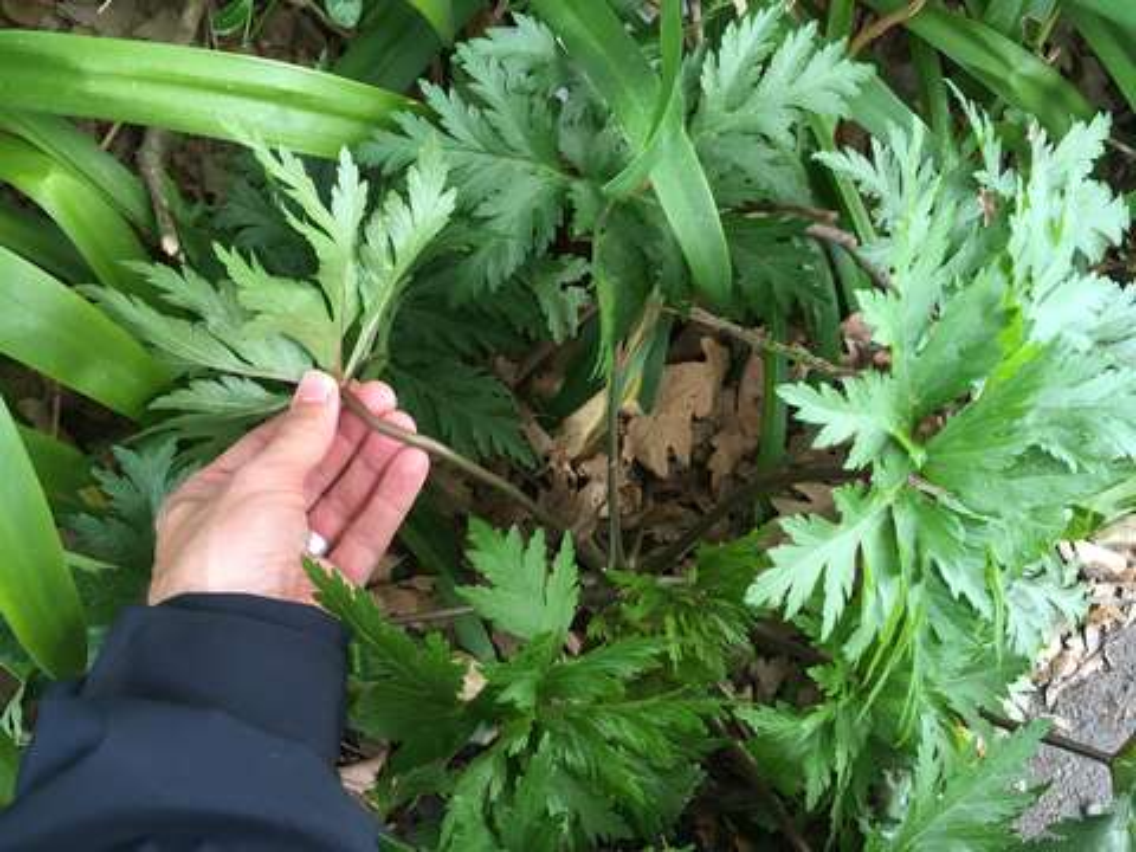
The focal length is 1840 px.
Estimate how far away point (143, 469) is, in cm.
91.5
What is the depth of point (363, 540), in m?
0.976
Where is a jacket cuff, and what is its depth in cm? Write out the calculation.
Pixel: (233, 663)
Endpoints: (105, 642), (344, 682)
Size in pixels = √((344 − 105)² + (682 − 642)²) = 242 px
Real size ≈ 11.3 cm
Depth = focal length × real size ÷ size in pixels = 1840 × 11.3 ÷ 242 = 85.9 cm
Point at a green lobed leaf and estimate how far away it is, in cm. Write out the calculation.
Pixel: (398, 675)
Endpoints: (313, 562), (450, 753)
Size in pixels = √((450 − 313)² + (753 − 562)²) = 235 px
Real size ≈ 11.3 cm
Depth = focal length × real size ÷ size in pixels = 1840 × 11.3 ÷ 235 = 88.5 cm
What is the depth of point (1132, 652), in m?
1.192
